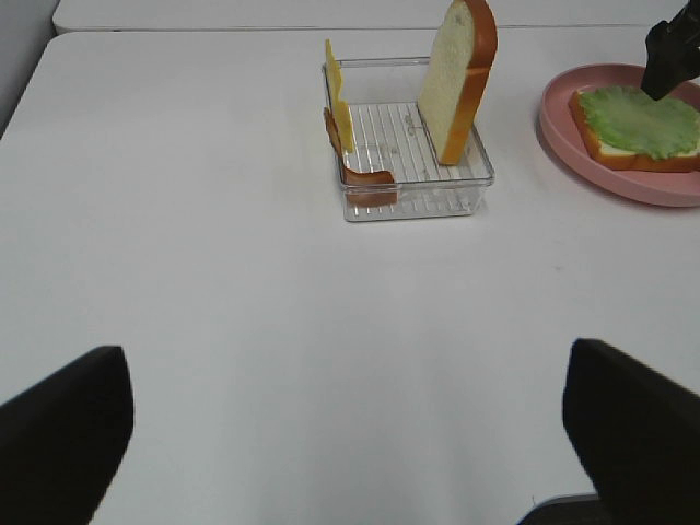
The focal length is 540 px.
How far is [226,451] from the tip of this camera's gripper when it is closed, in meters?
0.261

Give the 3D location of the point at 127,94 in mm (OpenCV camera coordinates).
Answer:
(-237, -155, 586)

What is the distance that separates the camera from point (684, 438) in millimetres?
84

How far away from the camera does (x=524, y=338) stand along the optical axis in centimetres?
41.1

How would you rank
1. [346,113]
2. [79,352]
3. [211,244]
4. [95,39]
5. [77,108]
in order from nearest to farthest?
[79,352] → [211,244] → [346,113] → [77,108] → [95,39]

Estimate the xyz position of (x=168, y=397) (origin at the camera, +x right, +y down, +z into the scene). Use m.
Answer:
(-0.121, 0.108, 0.368)

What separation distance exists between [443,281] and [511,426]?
12.3 cm

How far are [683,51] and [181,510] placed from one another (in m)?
0.532

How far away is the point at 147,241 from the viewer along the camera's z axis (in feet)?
1.496

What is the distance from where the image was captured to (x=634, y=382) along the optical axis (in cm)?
9.7

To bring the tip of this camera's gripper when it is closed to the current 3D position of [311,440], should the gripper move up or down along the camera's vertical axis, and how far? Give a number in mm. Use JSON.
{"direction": "down", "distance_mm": 100}

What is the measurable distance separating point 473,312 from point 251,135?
28.7 cm

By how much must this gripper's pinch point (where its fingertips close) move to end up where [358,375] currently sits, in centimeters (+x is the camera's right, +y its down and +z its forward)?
(0.7, 6.6, 26.3)

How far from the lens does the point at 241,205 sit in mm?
490

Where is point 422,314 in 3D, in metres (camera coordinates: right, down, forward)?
(0.058, 0.059, 0.421)

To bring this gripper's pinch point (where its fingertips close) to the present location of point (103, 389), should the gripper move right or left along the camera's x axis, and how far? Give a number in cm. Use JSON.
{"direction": "left", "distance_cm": 4.8}

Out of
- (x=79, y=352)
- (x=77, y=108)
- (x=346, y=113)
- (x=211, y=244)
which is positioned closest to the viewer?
(x=79, y=352)

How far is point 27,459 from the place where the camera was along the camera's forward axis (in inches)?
3.29

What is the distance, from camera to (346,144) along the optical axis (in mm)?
538

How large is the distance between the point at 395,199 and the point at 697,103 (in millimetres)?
373

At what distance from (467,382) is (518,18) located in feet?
1.814

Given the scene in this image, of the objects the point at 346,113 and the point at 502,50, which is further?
the point at 502,50

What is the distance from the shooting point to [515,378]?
0.388 metres

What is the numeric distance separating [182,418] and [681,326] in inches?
14.89

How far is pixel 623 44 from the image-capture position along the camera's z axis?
70.0 centimetres

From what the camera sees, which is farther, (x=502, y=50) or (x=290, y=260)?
(x=502, y=50)

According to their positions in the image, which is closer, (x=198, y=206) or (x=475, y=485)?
(x=475, y=485)
